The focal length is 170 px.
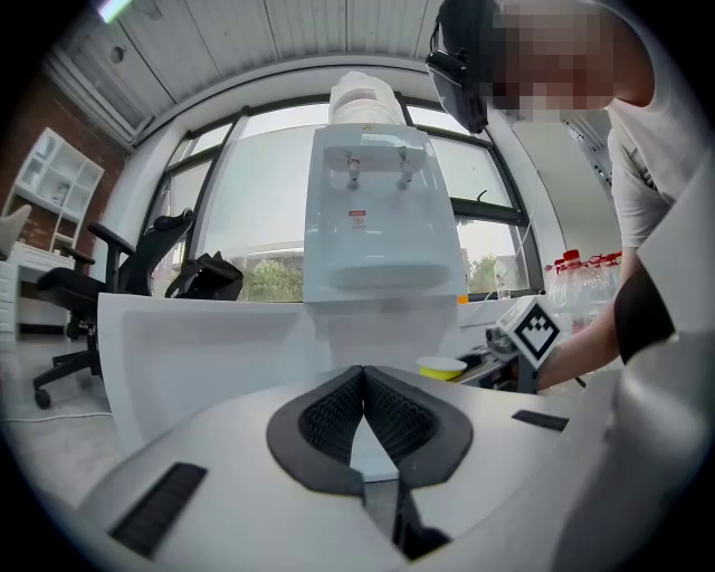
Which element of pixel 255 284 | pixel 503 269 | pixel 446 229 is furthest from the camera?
pixel 255 284

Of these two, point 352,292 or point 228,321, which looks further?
point 352,292

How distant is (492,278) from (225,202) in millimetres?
2065

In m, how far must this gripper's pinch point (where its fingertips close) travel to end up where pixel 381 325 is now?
0.208

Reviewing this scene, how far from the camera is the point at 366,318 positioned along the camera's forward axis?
0.311 metres

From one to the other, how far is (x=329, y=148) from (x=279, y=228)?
0.815 meters

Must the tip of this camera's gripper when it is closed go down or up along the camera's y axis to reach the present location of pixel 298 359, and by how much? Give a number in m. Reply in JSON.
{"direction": "down", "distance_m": 0.074}

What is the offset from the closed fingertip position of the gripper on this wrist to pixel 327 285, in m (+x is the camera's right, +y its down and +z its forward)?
(-0.056, -0.051, 0.163)

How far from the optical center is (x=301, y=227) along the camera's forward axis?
1.006 meters

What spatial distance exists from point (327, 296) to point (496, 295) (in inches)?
43.20

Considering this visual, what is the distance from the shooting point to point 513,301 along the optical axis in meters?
0.643

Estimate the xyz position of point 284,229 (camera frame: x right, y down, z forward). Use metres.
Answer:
(-0.467, -0.350, 1.004)

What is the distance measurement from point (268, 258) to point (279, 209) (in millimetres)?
348

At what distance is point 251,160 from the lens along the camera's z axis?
1.092 m

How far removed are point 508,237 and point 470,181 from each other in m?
0.550

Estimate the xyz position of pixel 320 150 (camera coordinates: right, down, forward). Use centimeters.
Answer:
(-8.4, -30.3, 31.8)

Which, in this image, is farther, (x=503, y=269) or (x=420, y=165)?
(x=503, y=269)

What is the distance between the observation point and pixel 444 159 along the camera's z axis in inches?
42.62

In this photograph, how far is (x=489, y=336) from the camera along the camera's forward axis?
0.212m

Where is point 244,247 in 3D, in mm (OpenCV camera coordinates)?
(-750, -243, 983)

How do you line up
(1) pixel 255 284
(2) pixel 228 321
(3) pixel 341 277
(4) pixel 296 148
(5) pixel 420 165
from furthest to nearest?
(4) pixel 296 148, (1) pixel 255 284, (5) pixel 420 165, (3) pixel 341 277, (2) pixel 228 321

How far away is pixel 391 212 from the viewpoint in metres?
0.327

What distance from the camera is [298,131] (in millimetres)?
1150

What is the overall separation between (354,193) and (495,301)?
74.3 cm

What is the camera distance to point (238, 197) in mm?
1036

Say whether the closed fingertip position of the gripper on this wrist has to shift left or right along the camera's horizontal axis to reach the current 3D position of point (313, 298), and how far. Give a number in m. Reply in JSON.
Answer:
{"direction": "left", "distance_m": 0.080}

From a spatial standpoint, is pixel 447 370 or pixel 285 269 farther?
pixel 285 269
